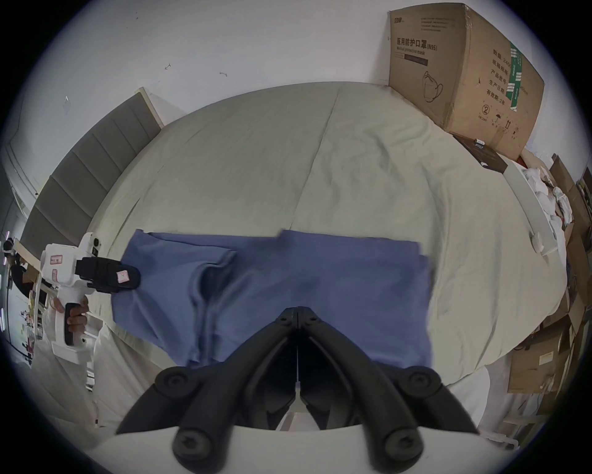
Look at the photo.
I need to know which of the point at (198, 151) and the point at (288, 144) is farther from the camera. Probably the point at (198, 151).
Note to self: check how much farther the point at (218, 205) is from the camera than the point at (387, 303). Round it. by 0.11 m
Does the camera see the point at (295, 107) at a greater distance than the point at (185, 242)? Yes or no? yes
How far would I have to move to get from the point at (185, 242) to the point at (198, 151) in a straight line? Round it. It's about 0.32 m.
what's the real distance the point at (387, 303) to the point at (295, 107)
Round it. 0.59 m or so.
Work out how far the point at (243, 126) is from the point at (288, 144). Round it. They're about 0.22 m apart.
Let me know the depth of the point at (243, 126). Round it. The point at (243, 126) sits about 0.45 m away.
